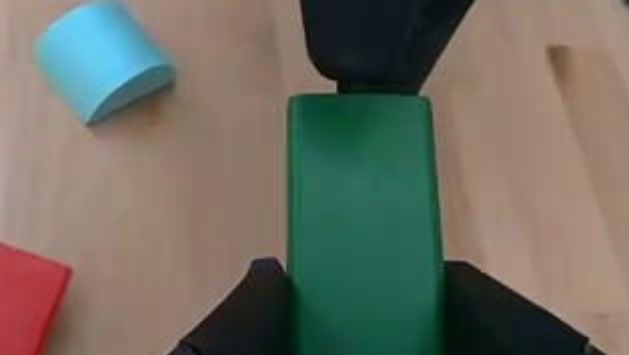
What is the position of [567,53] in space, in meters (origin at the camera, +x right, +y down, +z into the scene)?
(0.125, -0.061, 0.325)

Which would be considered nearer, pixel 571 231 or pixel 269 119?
pixel 269 119

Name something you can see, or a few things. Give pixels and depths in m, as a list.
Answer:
- green bar (363, 285): 0.095 m

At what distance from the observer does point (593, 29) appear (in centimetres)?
34.3

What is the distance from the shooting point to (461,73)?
0.940 feet

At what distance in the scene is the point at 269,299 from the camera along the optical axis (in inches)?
3.50

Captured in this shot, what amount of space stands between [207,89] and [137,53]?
0.033 metres

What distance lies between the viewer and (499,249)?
250 millimetres

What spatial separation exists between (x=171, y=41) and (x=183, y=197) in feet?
0.202

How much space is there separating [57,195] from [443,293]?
0.444 feet

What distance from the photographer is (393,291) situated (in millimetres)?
95

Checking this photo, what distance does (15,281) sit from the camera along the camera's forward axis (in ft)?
0.511

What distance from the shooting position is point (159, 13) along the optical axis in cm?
23.5

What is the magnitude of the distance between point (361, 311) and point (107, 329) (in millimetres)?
110

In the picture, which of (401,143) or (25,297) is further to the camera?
(25,297)

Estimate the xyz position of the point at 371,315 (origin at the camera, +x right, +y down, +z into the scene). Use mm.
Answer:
(8, 20, 94)

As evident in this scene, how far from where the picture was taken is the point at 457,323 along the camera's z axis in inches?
3.46

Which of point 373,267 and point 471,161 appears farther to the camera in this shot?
point 471,161
